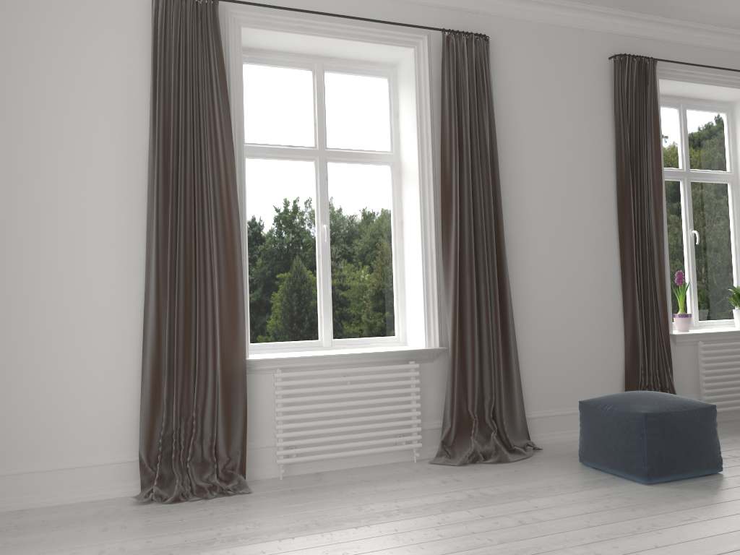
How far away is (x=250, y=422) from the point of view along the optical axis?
3.61 m

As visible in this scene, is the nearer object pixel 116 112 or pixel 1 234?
pixel 1 234

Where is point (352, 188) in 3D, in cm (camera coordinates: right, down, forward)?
(-12, -60, 429)

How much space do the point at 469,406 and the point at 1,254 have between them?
8.96 feet

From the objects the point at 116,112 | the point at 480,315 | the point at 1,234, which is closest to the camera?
the point at 1,234

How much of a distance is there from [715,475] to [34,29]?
426 cm

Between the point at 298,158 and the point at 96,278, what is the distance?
4.83 feet

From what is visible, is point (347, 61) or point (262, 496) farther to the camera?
point (347, 61)

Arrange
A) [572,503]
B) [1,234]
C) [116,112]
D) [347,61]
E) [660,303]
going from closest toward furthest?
[572,503] → [1,234] → [116,112] → [347,61] → [660,303]

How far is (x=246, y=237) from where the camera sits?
12.1 feet

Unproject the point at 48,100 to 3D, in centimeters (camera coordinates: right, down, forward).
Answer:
(-167, -92, 334)

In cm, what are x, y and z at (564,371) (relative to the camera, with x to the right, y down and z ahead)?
(132, 64, 438)

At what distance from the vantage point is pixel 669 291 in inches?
188

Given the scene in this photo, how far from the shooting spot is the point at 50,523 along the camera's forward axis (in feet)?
9.64

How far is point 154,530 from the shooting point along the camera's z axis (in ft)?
9.16

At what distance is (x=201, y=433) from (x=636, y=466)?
88.9 inches

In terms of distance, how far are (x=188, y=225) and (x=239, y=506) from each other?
147 cm

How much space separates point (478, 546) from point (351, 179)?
254cm

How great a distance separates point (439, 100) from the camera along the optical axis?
4.16 meters

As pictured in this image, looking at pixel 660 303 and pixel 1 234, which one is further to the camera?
pixel 660 303

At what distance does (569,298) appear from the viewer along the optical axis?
4.43 m

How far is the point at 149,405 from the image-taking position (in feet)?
10.9

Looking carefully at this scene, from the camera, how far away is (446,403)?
13.0 feet
